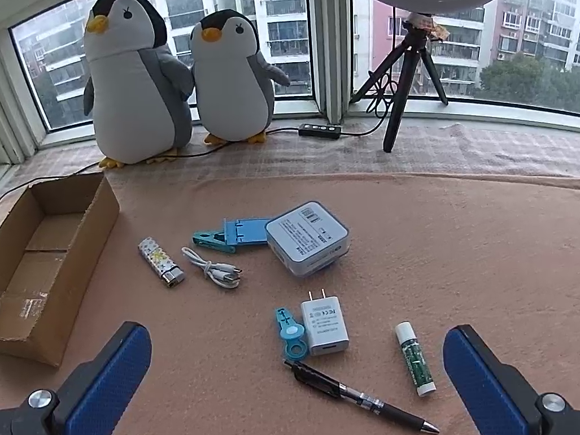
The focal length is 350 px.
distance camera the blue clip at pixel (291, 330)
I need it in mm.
297mm
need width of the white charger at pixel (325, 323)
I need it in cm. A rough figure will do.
4cm
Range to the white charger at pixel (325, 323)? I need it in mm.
305mm
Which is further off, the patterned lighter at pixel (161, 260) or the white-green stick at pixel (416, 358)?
the patterned lighter
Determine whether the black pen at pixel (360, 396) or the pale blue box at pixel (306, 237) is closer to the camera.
the black pen
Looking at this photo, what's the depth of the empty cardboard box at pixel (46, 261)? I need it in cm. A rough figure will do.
40cm
